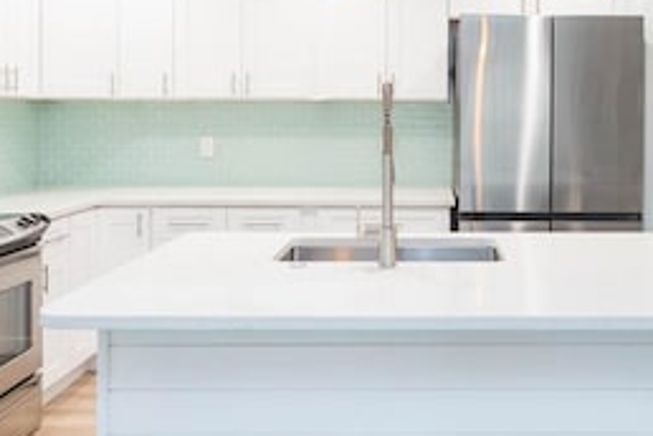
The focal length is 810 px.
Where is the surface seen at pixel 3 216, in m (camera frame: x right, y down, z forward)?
(-1.29, -0.03, 3.55)

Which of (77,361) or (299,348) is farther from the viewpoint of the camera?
(77,361)

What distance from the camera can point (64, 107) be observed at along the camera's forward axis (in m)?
4.88

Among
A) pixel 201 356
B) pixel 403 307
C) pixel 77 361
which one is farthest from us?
pixel 77 361

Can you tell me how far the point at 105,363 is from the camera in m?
2.22

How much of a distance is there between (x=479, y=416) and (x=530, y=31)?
7.25 feet

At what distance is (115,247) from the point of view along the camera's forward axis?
4.30 m

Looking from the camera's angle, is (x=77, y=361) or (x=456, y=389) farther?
(x=77, y=361)

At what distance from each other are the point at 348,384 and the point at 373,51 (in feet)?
8.25

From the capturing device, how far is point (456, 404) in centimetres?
213

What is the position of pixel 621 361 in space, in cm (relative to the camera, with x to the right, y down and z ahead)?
(76, 36, 206)

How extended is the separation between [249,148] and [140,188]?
640mm

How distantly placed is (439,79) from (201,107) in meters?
1.43

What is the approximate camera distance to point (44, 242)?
3.77 m

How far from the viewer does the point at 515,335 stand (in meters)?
2.08

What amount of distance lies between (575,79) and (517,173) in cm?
53

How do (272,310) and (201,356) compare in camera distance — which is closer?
(272,310)

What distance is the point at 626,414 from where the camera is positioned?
2.08 meters

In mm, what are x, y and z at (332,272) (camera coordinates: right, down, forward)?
(27, 139, 2236)

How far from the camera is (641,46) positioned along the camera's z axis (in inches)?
144

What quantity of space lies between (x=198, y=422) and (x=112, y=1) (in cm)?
296

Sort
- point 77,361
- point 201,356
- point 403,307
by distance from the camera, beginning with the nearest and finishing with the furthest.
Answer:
point 403,307 → point 201,356 → point 77,361

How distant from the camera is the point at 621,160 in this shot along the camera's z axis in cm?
373
